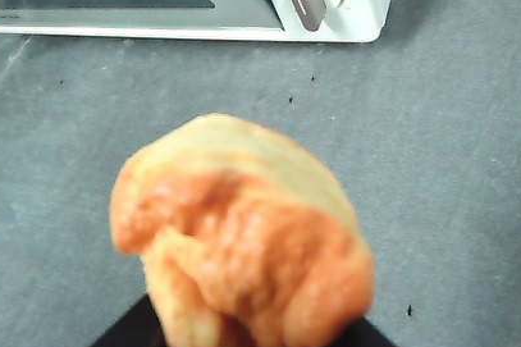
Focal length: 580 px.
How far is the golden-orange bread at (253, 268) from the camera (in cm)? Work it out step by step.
Physical span ≈ 3.3 cm
Opposite edges: (156, 311), (357, 223)
Apparent span = √((357 - 156)² + (311 - 223)²) = 219 px
Distance = focal length · physical span / apparent span = 580 · 3.3 / 219 = 8.7 cm
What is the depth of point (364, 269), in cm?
8.3
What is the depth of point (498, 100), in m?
0.35
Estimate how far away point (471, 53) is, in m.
0.37
